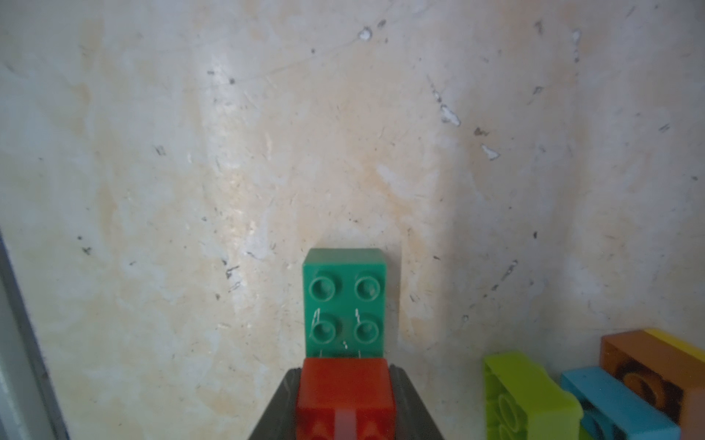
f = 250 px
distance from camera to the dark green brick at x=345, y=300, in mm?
90 mm
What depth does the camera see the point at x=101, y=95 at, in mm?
95 mm
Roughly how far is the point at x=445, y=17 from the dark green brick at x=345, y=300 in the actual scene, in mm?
103 mm
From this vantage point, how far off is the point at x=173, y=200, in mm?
103 mm
